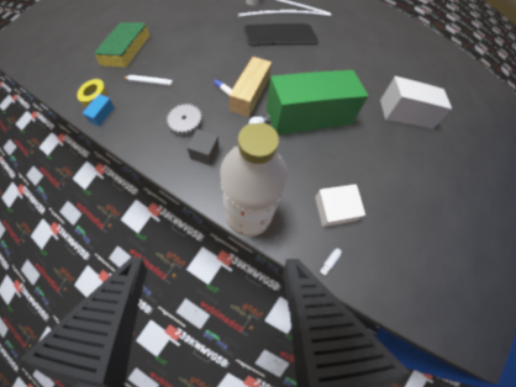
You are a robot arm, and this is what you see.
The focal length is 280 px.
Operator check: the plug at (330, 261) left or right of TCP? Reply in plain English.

In this image, the plug at (330, 261) sits on the gripper's right.

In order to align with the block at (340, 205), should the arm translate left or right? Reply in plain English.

To line up with the block at (340, 205), the gripper must shift right.

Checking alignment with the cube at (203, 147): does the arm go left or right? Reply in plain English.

Relative to the gripper, the cube at (203, 147) is on the left.

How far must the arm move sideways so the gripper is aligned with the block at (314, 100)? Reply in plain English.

The horizontal offset in the image from the tool tip to the block at (314, 100) is 11.8 centimetres right.

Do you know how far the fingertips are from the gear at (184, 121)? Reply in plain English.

The gap from the gripper tips to the gear at (184, 121) is around 33.5 centimetres.

